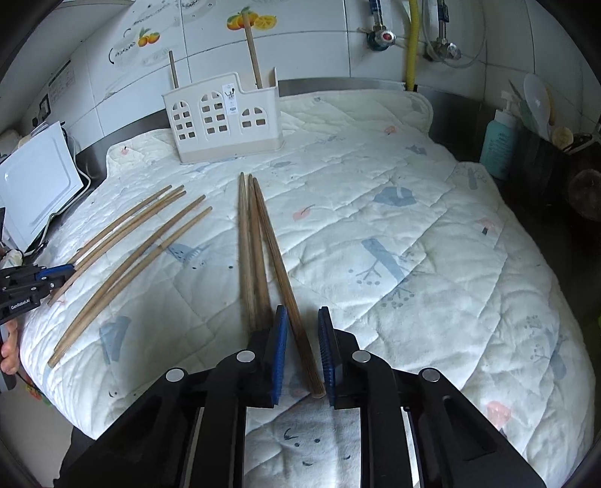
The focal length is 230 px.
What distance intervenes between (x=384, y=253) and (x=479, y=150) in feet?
1.45

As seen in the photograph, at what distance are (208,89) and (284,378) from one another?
0.37 m

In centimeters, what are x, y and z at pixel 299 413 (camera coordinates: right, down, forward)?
(0.0, 7.6, 9.2)

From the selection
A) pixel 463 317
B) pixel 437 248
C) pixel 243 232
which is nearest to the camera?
pixel 463 317

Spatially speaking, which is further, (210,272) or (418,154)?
(418,154)

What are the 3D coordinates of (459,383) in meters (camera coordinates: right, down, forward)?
(0.085, 0.068, 0.087)

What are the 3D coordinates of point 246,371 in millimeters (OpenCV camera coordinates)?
(-18, 40, 71)

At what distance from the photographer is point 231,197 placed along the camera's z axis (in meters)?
0.24

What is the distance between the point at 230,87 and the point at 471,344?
39.6 cm

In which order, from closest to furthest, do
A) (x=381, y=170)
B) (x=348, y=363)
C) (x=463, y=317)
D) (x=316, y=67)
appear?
(x=348, y=363), (x=463, y=317), (x=381, y=170), (x=316, y=67)

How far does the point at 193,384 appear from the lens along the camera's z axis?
6.6cm

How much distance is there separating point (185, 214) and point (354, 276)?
188 mm

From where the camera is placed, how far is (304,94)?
1.176 feet

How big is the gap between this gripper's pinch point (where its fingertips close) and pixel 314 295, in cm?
1.9

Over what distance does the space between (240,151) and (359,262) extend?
28.7 cm

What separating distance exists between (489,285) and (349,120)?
0.38 meters

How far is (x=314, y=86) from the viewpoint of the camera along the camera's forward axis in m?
0.36

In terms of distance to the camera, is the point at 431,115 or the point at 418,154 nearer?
the point at 418,154

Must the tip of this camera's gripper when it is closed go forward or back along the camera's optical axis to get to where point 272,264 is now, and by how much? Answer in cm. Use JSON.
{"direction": "forward", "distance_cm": 3.3}

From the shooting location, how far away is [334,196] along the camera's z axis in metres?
0.22

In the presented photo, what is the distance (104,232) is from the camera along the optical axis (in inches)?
8.97

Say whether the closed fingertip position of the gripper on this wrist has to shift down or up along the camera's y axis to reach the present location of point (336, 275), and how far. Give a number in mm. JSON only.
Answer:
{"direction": "up", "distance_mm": 23}

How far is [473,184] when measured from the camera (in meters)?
0.22

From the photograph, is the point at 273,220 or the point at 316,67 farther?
the point at 316,67

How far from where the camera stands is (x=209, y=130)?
12.36 inches

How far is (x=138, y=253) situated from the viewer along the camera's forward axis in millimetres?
188

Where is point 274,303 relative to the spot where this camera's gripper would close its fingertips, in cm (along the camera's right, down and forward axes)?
(-1.7, -0.7, 1.0)
